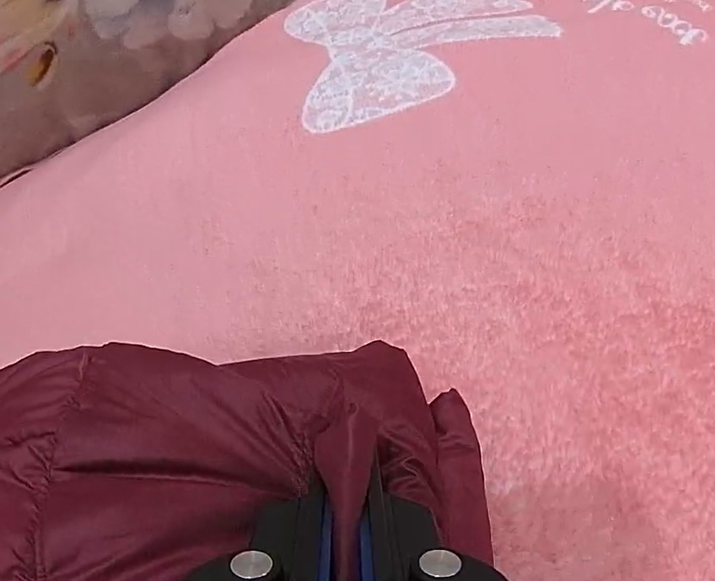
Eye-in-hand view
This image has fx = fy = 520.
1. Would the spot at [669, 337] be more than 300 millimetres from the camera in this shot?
No.
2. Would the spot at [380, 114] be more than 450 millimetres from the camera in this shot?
No.
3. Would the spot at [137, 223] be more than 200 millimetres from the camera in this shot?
Yes.
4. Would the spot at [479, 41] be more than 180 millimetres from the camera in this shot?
Yes.
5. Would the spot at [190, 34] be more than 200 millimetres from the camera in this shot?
Yes.
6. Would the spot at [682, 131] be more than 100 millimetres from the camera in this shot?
Yes.
